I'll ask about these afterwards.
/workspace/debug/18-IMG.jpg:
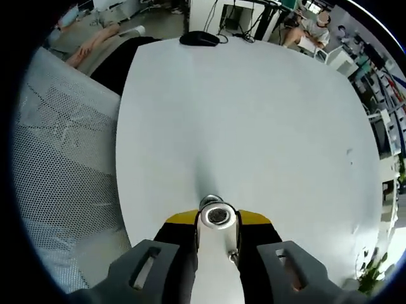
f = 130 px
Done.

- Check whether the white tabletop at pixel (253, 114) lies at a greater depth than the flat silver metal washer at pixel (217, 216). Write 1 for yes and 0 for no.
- 1
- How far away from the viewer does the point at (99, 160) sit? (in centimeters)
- 18.4 cm.
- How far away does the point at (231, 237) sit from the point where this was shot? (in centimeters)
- 18.1 cm.
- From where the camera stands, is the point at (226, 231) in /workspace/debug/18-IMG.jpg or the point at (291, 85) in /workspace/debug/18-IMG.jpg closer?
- The point at (226, 231) in /workspace/debug/18-IMG.jpg.
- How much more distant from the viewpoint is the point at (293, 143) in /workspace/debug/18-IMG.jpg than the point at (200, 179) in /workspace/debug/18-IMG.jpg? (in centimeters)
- 3.6 cm.
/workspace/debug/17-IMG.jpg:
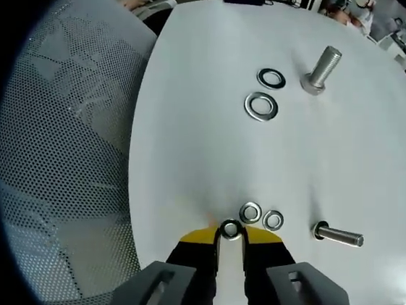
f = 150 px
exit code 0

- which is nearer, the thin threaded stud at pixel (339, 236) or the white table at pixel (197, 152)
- The thin threaded stud.
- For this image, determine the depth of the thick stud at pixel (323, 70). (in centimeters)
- 11.3 cm.
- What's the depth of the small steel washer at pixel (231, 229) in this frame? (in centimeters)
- 12.0 cm.
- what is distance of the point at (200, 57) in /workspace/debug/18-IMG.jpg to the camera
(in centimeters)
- 27.2 cm.
